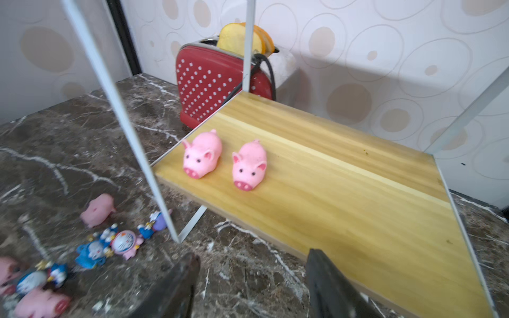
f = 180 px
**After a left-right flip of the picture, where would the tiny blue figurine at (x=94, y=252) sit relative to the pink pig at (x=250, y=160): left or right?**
right

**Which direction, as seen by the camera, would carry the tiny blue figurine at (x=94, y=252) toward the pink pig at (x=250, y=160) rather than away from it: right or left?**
right

